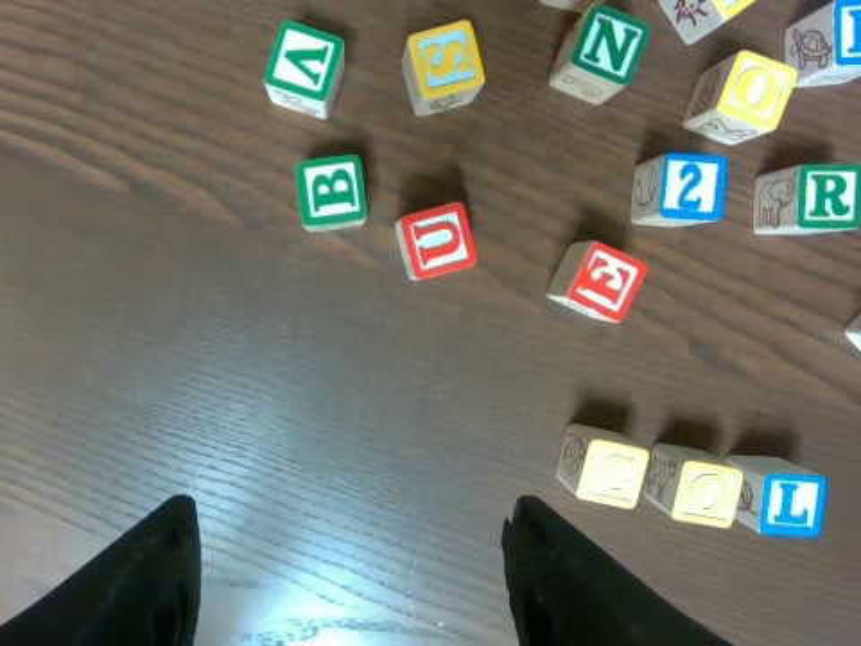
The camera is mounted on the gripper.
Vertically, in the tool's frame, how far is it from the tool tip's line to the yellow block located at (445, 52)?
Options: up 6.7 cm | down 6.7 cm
up 6.7 cm
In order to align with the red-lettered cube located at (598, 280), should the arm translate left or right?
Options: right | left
right
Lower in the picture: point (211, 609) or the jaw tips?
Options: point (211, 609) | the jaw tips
point (211, 609)
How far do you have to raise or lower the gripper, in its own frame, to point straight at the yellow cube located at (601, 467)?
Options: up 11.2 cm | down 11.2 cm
down 11.2 cm
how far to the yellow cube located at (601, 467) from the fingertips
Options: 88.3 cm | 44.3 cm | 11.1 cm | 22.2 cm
22.2 cm
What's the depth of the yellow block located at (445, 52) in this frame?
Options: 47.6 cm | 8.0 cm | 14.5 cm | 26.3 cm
26.3 cm
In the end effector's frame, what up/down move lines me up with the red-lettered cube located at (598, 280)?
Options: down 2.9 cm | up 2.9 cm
down 2.9 cm
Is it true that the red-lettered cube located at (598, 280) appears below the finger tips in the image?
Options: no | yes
no
